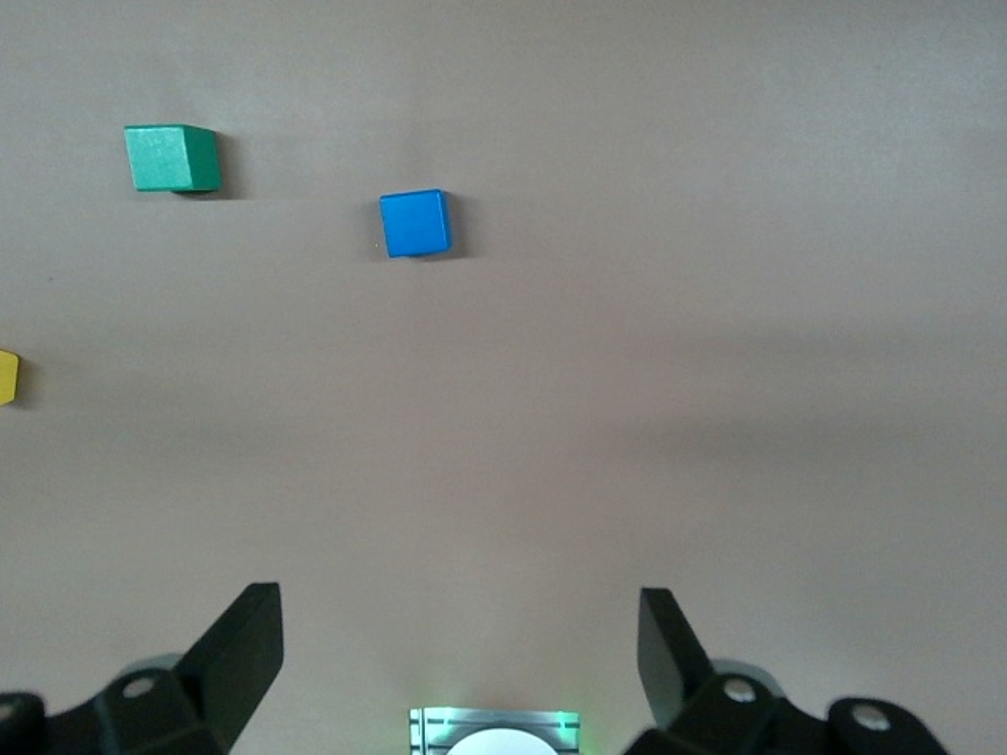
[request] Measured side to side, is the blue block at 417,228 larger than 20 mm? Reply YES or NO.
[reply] YES.
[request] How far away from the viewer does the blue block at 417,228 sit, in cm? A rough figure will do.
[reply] 50 cm from the camera.
